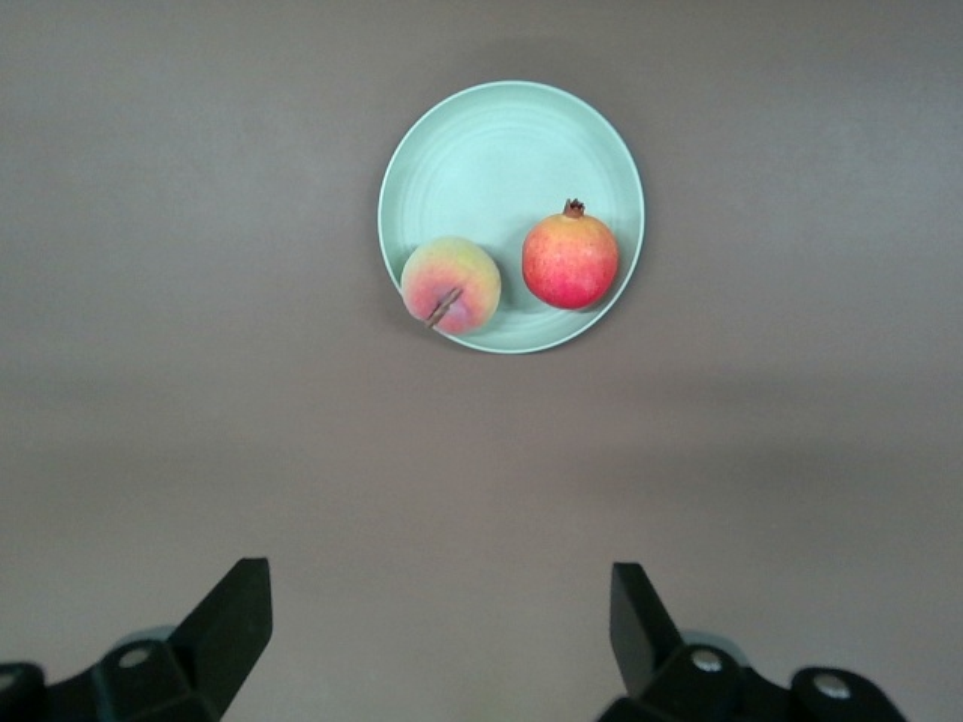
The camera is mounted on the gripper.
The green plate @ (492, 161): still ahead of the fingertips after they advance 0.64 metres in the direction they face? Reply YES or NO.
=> NO
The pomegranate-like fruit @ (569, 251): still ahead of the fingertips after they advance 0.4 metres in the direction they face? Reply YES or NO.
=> NO
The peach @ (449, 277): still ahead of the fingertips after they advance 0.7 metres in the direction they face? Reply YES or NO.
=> NO
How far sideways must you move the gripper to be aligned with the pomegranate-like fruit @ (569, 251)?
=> right: 7.7 centimetres
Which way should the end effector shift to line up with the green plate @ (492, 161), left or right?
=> right
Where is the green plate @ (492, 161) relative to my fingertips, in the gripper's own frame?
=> right: 2.1 centimetres, up: 19.4 centimetres and forward: 36.5 centimetres
